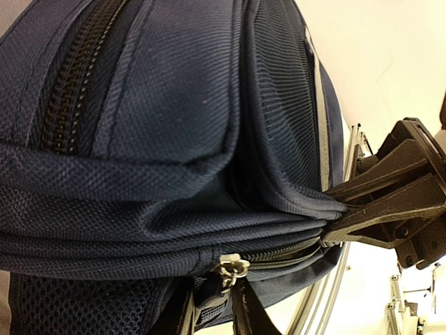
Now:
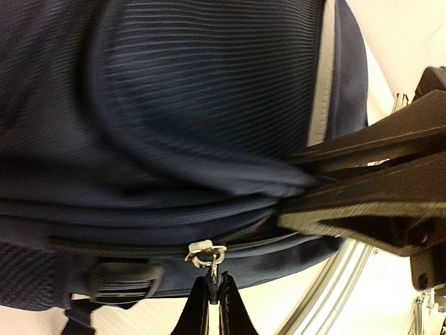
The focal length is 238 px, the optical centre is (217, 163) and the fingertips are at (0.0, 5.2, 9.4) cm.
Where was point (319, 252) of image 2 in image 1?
[325, 267]
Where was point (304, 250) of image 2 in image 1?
[315, 267]
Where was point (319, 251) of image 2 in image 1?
[324, 266]
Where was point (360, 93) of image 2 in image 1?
[340, 138]
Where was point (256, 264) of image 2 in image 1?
[290, 280]
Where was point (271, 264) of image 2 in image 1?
[298, 279]
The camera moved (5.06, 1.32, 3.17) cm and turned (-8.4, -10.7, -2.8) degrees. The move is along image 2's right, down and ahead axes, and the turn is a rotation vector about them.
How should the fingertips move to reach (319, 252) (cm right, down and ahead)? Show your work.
In image 1: (325, 267)
Lens distortion: too large to triangulate
Depth ≈ 12.3 cm
Right of the camera ≈ 6.0 cm
Down from the camera ≈ 5.2 cm
Offset = (right, down, depth) − fingertips = (6.0, 5.2, 12.3) − (0.0, 5.2, 9.4) = (6.0, 0.0, 2.9) cm
If I closed now, would that point be between the fingertips? no
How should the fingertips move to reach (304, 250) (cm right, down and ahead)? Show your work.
In image 1: (315, 267)
Lens distortion: too large to triangulate
Depth ≈ 11.9 cm
Right of the camera ≈ 4.8 cm
Down from the camera ≈ 4.8 cm
Offset = (right, down, depth) − fingertips = (4.8, 4.8, 11.9) − (0.0, 5.2, 9.4) = (4.8, -0.4, 2.5) cm
If I closed now, would that point be between the fingertips? no
